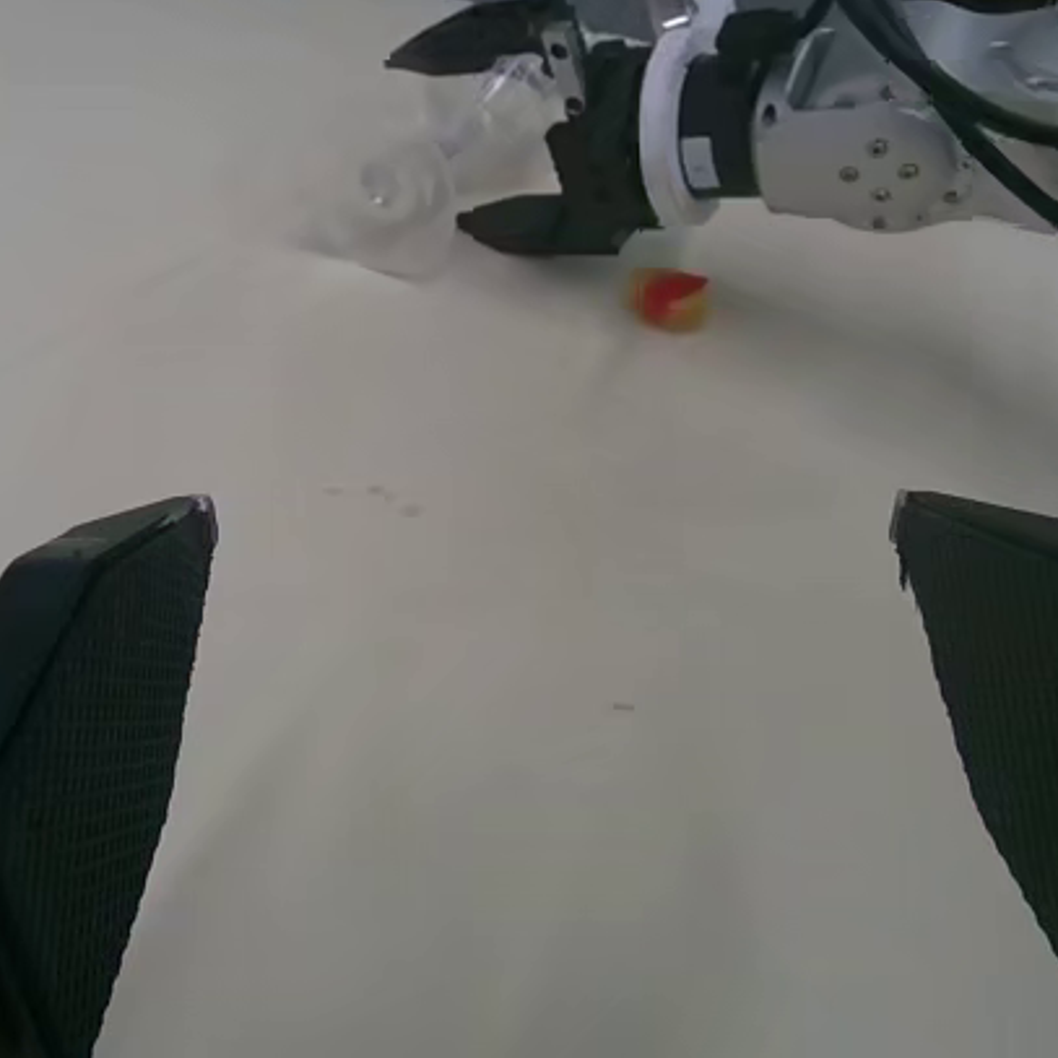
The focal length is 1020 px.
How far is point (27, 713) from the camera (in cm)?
6.3
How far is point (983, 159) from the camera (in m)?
0.288
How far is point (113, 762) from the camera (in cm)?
7.5
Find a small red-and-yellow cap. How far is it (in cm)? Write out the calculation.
Position in the image: (674, 300)
Edge pixels: (627, 300), (708, 300)
Size in pixels = 708 − 627 = 81 px
Actual size ≈ 3.1 cm
Distance = focal length × actual size / size in pixels = 1020 × 3.1 / 81 = 39.0 cm
